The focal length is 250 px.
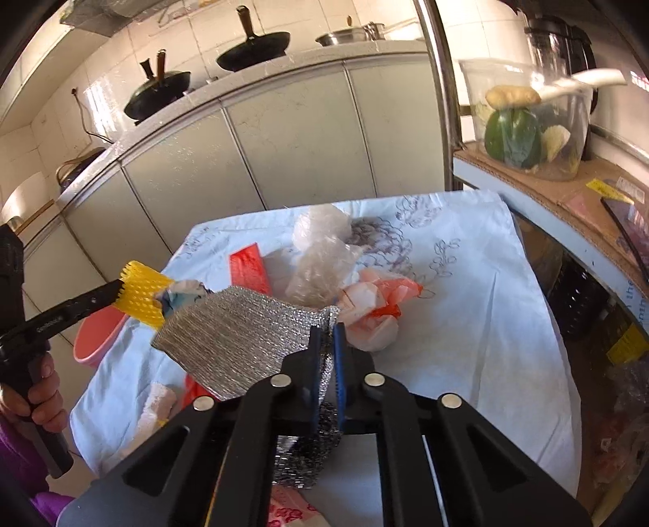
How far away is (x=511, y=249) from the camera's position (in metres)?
0.201

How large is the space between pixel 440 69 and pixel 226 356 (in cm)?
45.9

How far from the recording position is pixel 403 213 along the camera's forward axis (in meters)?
0.292

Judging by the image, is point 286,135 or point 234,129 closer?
point 234,129

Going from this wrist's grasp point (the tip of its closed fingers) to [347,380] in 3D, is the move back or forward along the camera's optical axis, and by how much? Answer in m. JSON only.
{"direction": "back", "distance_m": 0.050}

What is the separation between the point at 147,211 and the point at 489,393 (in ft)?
3.154

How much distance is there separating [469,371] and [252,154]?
0.776 m

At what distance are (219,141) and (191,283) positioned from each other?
0.638 m

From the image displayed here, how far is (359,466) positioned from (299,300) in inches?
5.05

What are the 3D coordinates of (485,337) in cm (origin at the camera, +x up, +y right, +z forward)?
(-5.5, 12.5, 16.1)

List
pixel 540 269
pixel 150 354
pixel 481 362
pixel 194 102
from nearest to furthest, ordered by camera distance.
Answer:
1. pixel 481 362
2. pixel 150 354
3. pixel 540 269
4. pixel 194 102

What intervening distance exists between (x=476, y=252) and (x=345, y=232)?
143mm

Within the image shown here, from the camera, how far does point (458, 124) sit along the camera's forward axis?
0.322 metres

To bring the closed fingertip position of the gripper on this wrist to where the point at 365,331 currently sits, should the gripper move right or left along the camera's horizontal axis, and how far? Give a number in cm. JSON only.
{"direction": "right", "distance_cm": 2.7}

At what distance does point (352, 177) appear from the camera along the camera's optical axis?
2.756ft

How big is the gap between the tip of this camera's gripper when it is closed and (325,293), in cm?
5.8

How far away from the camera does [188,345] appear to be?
0.144 m

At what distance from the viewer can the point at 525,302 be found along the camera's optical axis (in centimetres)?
15.7

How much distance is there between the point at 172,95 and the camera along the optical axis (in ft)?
2.166

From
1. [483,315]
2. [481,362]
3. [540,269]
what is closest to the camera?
[481,362]

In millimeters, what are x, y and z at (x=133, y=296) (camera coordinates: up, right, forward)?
(-26, -179, 181)

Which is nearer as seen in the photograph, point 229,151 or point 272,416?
point 272,416

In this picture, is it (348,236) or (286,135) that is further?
(286,135)

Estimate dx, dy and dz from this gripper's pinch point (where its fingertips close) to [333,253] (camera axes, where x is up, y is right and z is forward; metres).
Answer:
(0.047, 0.005, 0.056)

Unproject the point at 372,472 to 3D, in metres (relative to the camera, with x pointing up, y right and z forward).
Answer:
(-0.129, 0.029, 0.117)

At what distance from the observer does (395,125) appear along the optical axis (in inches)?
29.69

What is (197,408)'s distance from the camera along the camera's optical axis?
0.195ft
